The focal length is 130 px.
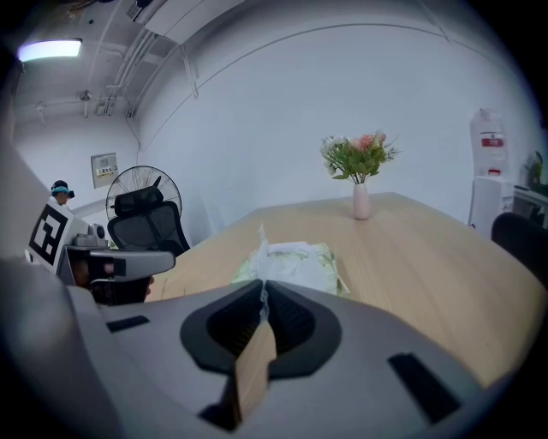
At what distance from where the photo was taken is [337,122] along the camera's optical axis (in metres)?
0.64

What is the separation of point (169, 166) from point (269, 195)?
4.803 feet

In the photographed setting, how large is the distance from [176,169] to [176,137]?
15.08 inches

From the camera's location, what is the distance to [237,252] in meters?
0.39

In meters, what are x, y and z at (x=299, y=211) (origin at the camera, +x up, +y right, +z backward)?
(0.039, 0.162, -0.685)

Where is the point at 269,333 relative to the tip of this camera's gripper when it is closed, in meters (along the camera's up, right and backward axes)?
(-0.098, 0.007, -0.030)

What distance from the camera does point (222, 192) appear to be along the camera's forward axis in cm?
117.1

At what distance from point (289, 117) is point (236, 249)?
2.921ft

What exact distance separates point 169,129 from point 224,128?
0.98 metres

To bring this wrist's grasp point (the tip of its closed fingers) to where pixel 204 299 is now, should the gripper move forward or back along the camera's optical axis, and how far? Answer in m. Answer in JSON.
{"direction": "back", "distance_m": 0.035}

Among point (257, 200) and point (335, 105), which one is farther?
point (257, 200)

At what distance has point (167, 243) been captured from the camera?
779 mm

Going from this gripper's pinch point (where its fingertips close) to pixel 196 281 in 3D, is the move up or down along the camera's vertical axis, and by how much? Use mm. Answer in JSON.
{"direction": "down", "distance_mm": 102}

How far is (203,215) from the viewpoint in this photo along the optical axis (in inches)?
54.88

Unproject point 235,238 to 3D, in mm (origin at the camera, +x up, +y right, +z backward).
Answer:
(-80, -132, -502)

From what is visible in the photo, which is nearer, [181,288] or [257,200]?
[181,288]

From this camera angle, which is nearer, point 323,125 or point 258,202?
point 323,125

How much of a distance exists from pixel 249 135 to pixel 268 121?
18.2 centimetres

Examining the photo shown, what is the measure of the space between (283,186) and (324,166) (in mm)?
312

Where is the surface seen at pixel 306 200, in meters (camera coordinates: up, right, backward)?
(0.131, 0.262, -0.893)

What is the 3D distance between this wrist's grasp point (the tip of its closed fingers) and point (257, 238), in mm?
352

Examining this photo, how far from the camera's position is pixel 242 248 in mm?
407

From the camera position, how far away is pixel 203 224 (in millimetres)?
1443

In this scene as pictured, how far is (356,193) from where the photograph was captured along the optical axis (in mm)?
382

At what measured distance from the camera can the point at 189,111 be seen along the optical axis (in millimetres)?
1003

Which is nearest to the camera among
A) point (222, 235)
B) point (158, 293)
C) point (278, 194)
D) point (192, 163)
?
point (158, 293)

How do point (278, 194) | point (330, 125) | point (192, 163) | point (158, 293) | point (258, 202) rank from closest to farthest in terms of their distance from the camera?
point (158, 293), point (330, 125), point (278, 194), point (258, 202), point (192, 163)
